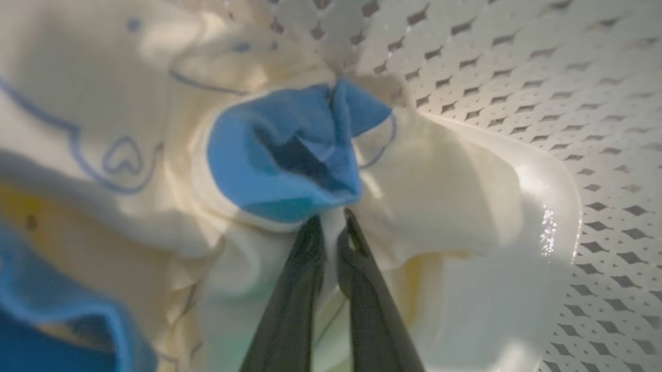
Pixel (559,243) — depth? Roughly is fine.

134 mm

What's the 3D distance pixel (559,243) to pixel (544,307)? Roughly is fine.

36 mm

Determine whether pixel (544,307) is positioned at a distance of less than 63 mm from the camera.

No

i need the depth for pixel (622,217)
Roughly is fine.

111 mm

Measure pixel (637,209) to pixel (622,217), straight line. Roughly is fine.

7 mm

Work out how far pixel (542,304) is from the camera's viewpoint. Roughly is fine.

141 mm

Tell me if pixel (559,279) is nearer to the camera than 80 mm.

No

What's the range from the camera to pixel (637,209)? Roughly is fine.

105 mm

